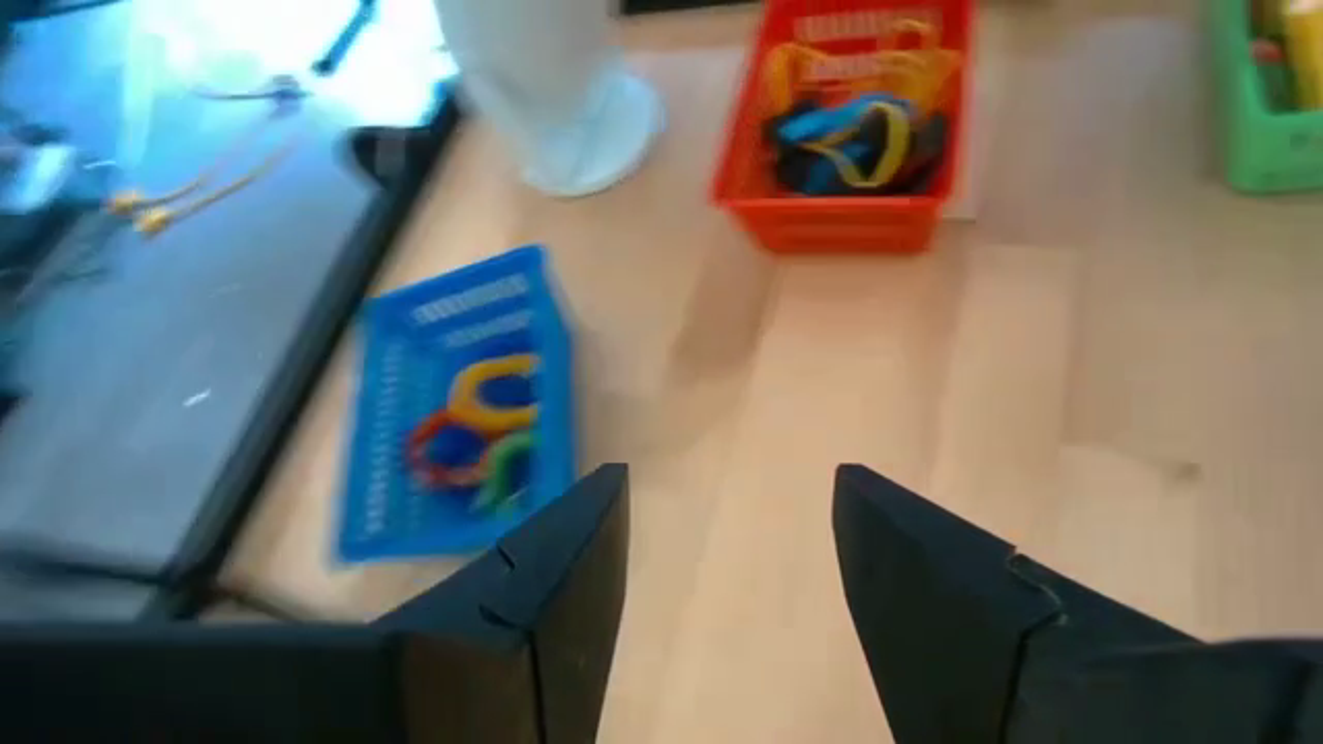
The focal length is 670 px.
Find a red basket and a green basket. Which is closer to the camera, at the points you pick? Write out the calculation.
Red basket: pixel (796, 224), depth: about 33.0 cm
Green basket: pixel (1270, 141), depth: about 26.8 cm
Comparison: 26.8 < 33.0
Answer: green basket
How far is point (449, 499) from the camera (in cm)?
35.5
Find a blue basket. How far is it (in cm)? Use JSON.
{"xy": [480, 313], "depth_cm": 38.2}
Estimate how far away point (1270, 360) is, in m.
0.265
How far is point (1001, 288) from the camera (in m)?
0.317
